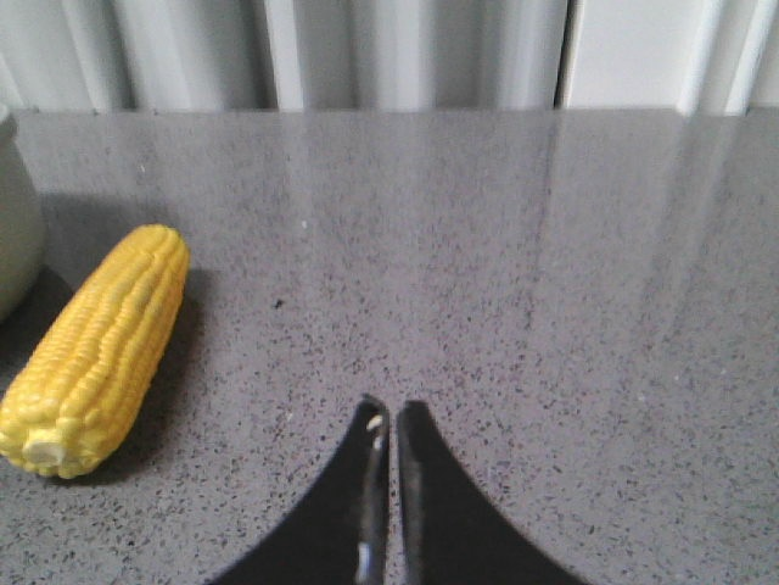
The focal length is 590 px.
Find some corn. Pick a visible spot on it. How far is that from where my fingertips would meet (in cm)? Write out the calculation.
Where the fingertips would meet: at (397, 441), depth ~ 11.7 cm
Corn: at (68, 408), depth ~ 23.2 cm
Forward = object depth - fingertip depth = 23.2 - 11.7 = 11.5 cm
Right of the fingertips ~ -12.6 cm
Down from the fingertips ~ 1.8 cm
Straight-line distance = sqrt(forward**2 + right**2 + down**2) = sqrt(11.5**2 + (-12.6)**2 + 1.8**2) = 17.2 cm
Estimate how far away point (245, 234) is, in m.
0.434
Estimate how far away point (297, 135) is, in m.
0.600
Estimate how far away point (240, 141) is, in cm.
58.8
